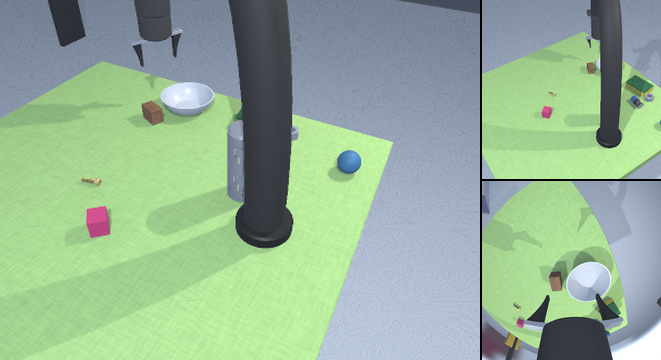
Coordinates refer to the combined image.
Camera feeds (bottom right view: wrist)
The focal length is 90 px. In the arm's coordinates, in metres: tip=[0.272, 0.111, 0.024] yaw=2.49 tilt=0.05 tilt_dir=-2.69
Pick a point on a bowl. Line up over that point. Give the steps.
Bowl: at (588, 281)
Where the gripper would land: (570, 274)
Error right in the image ≈ 0.048 m
Error up in the image ≈ -0.036 m
Image right, in the arm's axes = (cos(yaw), sin(yaw)) = (cos(2.49), sin(2.49)) = (-0.795, 0.606)
Image up, in the arm's axes = (-sin(yaw), cos(yaw)) = (-0.606, -0.795)
Move = error right × image right + error up × image up = 0.048 × (-0.795, 0.606) + (-0.036) × (-0.606, -0.795) = (-0.016, 0.058) m
New position = tip + move = (0.272, 0.111) + (-0.016, 0.058) = (0.256, 0.169) m
Distance to move = √((-0.016)² + 0.058²) = 0.060 m
Lined up before the move (within 0.02 m)? 0.060 ≥ 0.02, so no
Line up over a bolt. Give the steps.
Bolt: at (517, 307)
Where the gripper would land: (570, 274)
Error right in the image ≈ -0.215 m
Error up in the image ≈ -0.147 m
Image right, in the arm's axes = (cos(yaw), sin(yaw)) = (cos(2.49), sin(2.49)) = (-0.795, 0.606)
Image up, in the arm's axes = (-sin(yaw), cos(yaw)) = (-0.606, -0.795)
Move = error right × image right + error up × image up = -0.215 × (-0.795, 0.606) + (-0.147) × (-0.606, -0.795) = (0.260, -0.013) m
New position = tip + move = (0.272, 0.111) + (0.260, -0.013) = (0.532, 0.098) m
Distance to move = √(0.260² + (-0.013)²) = 0.260 m
Lined up before the move (within 0.02 m)? 0.260 ≥ 0.02, so no
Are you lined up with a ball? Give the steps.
Ball: at (608, 334)
Where the gripper would land: (570, 274)
Error right in the image ≈ 0.180 m
Error up in the image ≈ -0.357 m
Image right, in the arm's axes = (cos(yaw), sin(yaw)) = (cos(2.49), sin(2.49)) = (-0.795, 0.606)
Image up, in the arm's axes = (-sin(yaw), cos(yaw)) = (-0.606, -0.795)
Move = error right × image right + error up × image up = 0.180 × (-0.795, 0.606) + (-0.357) × (-0.606, -0.795) = (0.073, 0.393) m
New position = tip + move = (0.272, 0.111) + (0.073, 0.393) = (0.345, 0.504) m
Distance to move = √(0.073² + 0.393²) = 0.400 m
Lined up (within 0.02 m)? 0.400 ≥ 0.02, so no
